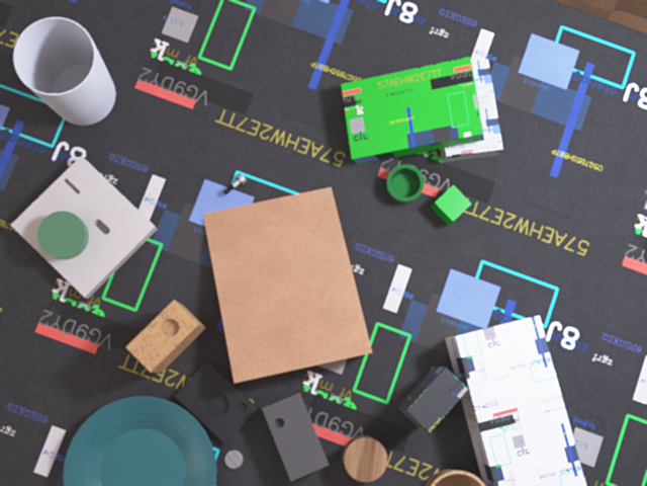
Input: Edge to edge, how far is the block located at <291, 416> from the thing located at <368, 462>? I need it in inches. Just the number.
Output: 0.6
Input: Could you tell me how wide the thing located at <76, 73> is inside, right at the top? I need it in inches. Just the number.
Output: 3.0
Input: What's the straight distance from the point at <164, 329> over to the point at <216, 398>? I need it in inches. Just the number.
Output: 4.2
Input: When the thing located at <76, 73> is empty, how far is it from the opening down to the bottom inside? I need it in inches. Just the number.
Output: 4.7
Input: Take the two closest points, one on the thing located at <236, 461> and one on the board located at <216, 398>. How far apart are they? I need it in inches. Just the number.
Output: 0.3
